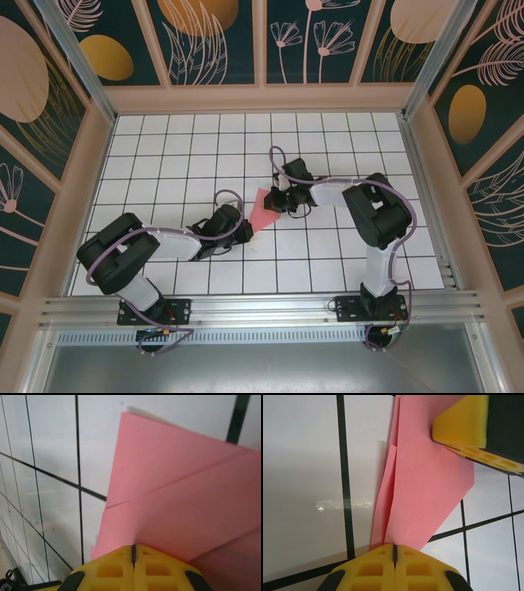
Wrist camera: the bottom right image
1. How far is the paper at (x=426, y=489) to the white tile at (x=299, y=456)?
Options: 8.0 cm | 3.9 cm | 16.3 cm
8.0 cm
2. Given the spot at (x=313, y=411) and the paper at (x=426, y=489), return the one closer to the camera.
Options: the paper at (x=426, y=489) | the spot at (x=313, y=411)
the spot at (x=313, y=411)
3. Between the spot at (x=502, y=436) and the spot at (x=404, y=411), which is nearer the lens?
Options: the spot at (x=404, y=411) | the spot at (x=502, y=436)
the spot at (x=502, y=436)
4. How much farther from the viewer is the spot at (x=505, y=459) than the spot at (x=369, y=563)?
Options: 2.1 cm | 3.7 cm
2.1 cm
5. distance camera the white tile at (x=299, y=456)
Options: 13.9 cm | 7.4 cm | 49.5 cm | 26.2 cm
7.4 cm
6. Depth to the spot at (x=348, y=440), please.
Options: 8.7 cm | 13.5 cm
8.7 cm
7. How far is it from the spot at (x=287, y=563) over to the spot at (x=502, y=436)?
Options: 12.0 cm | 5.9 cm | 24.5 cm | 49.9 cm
12.0 cm
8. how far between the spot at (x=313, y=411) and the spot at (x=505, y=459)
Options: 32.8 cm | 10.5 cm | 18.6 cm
10.5 cm
